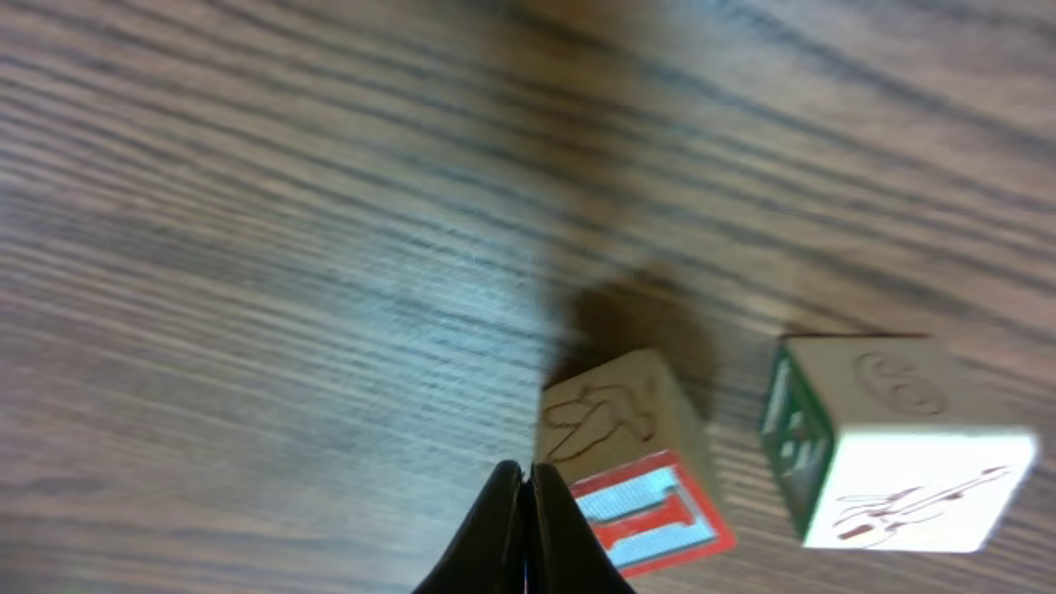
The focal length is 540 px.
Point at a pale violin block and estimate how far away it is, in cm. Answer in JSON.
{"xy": [900, 452], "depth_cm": 8.7}
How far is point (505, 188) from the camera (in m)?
0.101
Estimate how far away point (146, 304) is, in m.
0.122
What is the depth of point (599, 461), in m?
0.099
